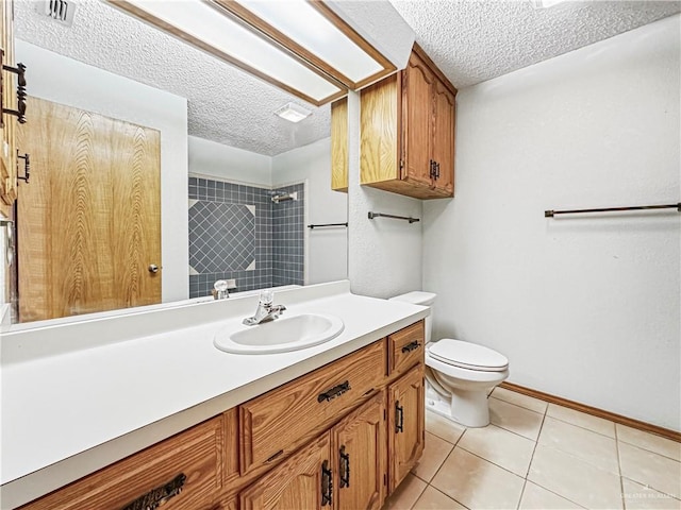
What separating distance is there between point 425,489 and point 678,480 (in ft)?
3.78

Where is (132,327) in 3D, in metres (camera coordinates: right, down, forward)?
(-0.67, 0.23, 0.95)

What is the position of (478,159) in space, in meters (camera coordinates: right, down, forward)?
(1.05, -0.72, 2.23)

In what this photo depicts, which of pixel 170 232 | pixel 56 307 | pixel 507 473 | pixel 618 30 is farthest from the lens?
pixel 618 30

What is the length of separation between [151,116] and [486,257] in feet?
7.18

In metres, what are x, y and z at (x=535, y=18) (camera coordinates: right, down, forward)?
(1.03, -1.25, 1.55)

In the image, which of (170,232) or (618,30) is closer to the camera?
(170,232)

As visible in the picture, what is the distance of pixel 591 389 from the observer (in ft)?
6.07

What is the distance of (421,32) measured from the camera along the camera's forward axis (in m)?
1.64

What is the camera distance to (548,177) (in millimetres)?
1956

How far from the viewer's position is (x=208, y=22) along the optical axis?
111 cm

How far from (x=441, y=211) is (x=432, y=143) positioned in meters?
0.62

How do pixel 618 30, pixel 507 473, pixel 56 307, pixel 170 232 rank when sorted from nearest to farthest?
pixel 56 307 < pixel 170 232 < pixel 507 473 < pixel 618 30

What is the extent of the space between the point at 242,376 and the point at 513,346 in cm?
210

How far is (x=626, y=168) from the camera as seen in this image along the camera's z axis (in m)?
1.71

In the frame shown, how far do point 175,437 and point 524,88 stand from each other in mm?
2623

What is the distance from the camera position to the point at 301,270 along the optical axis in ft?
4.98

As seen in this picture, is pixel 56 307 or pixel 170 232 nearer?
pixel 56 307

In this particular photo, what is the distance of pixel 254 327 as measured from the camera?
1.08 m

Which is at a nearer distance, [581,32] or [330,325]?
[330,325]

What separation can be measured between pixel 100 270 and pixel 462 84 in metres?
2.50

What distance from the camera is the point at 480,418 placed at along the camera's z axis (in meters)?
1.75

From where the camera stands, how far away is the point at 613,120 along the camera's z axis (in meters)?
1.74
